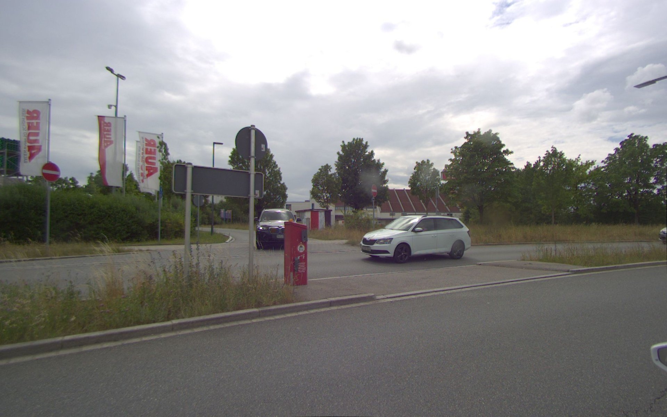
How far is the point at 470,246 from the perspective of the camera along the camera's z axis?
40.7ft

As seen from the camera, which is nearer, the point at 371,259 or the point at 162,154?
the point at 371,259

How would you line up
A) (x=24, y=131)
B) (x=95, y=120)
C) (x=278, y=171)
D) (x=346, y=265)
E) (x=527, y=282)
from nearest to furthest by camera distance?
(x=527, y=282)
(x=346, y=265)
(x=24, y=131)
(x=95, y=120)
(x=278, y=171)

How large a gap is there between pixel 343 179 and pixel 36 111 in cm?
3216

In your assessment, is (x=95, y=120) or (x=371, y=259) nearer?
(x=371, y=259)

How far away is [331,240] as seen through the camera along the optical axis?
55.6 ft

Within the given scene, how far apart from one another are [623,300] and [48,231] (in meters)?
20.3

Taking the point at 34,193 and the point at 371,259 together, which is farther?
the point at 34,193

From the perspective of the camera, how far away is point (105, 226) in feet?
54.2

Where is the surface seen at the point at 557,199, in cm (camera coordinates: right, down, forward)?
(2538, -127, 3916)

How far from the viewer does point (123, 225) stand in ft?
55.4

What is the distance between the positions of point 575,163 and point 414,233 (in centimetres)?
3927

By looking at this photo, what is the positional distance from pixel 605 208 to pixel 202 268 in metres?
46.8

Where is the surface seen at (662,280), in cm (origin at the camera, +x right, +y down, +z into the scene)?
(719, 147, 753)

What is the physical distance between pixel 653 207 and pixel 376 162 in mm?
30794

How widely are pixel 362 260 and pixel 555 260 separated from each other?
5.52 meters

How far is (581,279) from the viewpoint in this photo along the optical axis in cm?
761

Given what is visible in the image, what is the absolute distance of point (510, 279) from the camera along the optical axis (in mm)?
7473

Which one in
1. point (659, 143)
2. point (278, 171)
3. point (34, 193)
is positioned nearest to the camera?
point (34, 193)

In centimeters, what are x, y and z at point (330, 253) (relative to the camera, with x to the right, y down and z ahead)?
(-18, 145, 1209)

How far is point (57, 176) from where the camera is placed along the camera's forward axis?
1114 cm

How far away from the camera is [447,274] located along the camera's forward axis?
26.1 feet

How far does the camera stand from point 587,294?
6148 mm
